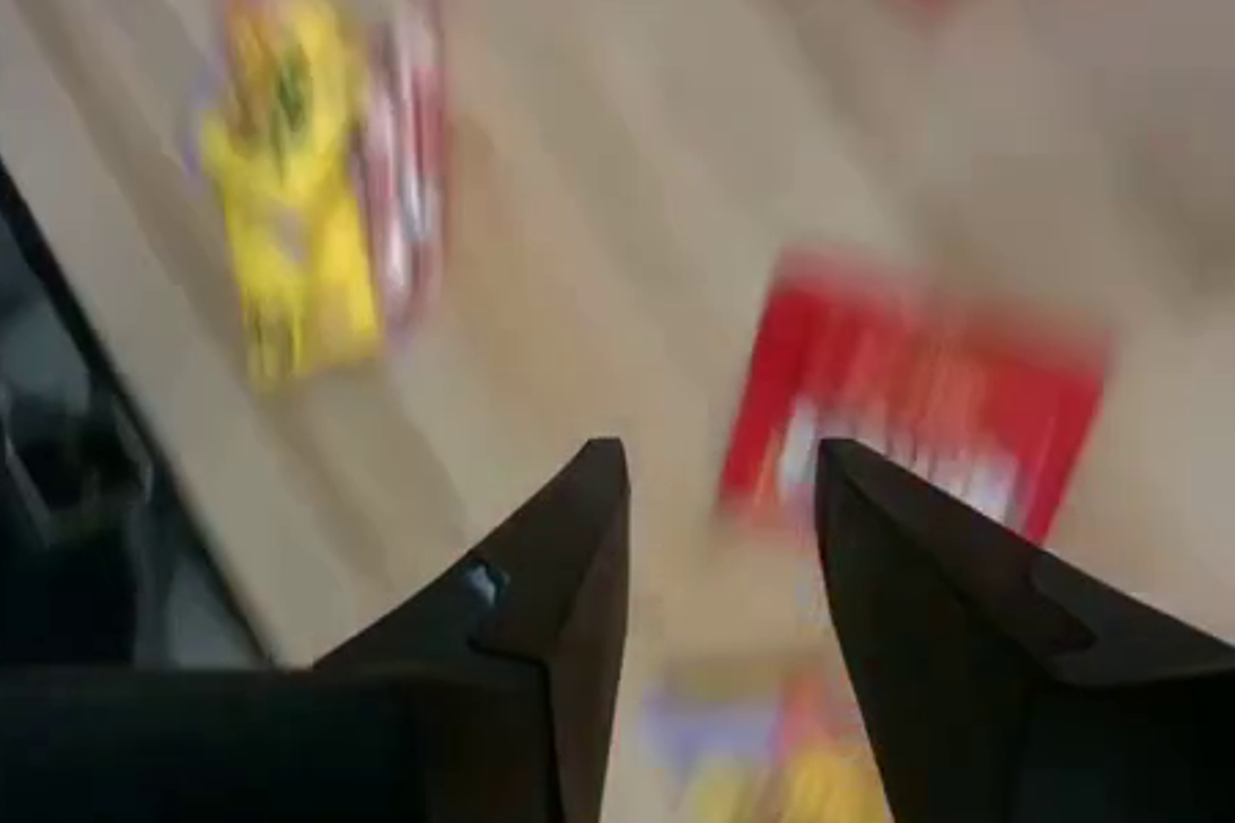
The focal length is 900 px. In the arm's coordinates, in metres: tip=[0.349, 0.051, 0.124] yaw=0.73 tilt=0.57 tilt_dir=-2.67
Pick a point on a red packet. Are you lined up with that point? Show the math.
Red packet: pixel (893, 368)
Where the gripper would land: (983, 317)
Offset right in the picture ~ -0.020 m
Offset up in the picture ~ -0.015 m
Picture right, in the arm's axes = (cos(yaw), sin(yaw)) = (cos(0.73), sin(0.73)) = (0.745, 0.667)
Picture up, in the arm's axes = (-sin(yaw), cos(yaw)) = (-0.667, 0.745)
Move = offset right * picture right + offset up * picture up = -0.020 * (0.745, 0.667) + (-0.015) * (-0.667, 0.745) = (-0.005, -0.025) m
Target = tip + move = (0.349, 0.051) + (-0.005, -0.025) = (0.344, 0.026) m
Distance to move = sqrt((-0.005)**2 + (-0.025)**2) = 0.025 m
Lined up (within 0.02 m)? 0.025 >= 0.02, so no
